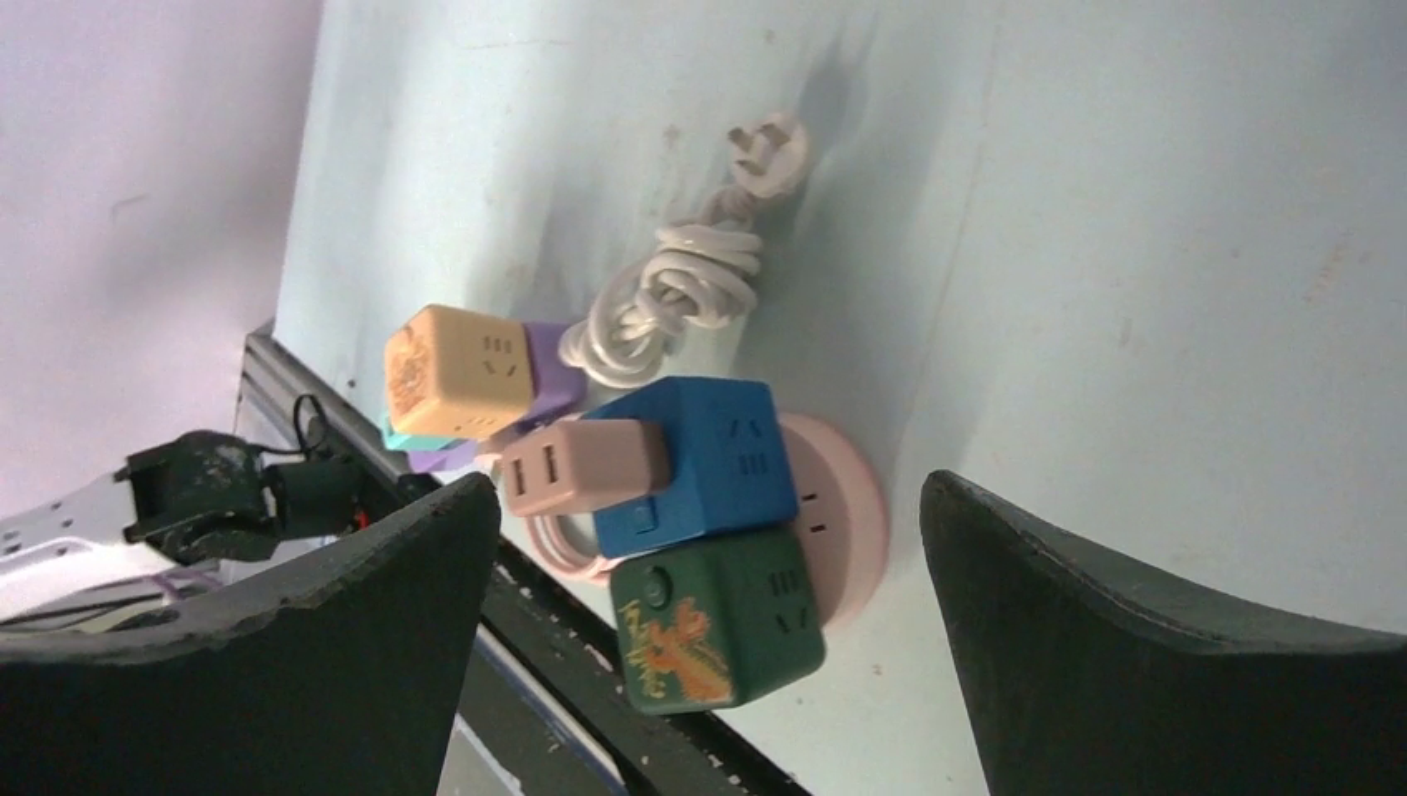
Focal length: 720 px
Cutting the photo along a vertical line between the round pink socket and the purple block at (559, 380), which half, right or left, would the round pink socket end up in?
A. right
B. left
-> A. right
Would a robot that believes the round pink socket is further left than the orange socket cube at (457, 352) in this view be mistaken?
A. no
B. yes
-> B. yes
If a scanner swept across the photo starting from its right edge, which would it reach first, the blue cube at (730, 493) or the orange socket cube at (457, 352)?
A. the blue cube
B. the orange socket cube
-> A. the blue cube
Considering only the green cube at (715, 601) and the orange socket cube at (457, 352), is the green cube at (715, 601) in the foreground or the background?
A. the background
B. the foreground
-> B. the foreground
